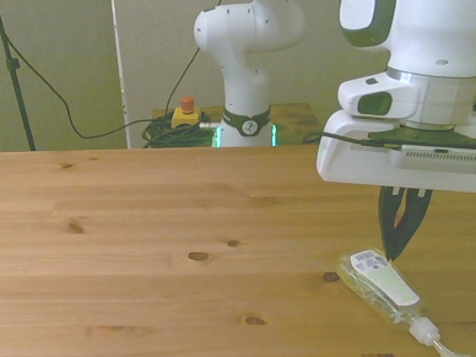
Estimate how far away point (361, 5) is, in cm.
50.6
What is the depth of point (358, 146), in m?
0.51
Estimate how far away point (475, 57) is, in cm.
44.5
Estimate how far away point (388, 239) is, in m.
0.55
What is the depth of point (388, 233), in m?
0.55
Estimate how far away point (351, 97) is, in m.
0.48
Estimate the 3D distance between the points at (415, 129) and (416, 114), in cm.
2.2
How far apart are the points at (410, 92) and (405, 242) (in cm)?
18.0
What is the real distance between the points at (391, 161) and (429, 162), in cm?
3.7
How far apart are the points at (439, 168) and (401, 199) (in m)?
0.05
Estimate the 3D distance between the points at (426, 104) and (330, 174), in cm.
11.6
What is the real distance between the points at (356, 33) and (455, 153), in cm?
16.2
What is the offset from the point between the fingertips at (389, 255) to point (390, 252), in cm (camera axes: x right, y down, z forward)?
-0.5, -0.6, -1.4
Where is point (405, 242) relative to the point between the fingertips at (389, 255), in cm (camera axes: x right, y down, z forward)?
0.8, -1.9, -2.2
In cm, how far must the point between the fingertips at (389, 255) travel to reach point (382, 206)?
6.4
